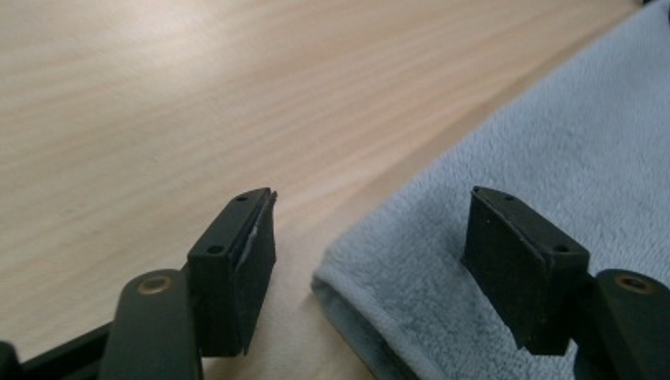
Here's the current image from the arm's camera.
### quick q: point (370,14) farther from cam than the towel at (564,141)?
Yes

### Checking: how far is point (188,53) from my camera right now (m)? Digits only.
0.16

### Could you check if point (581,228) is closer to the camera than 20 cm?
Yes

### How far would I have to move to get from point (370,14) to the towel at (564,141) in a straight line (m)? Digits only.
0.12

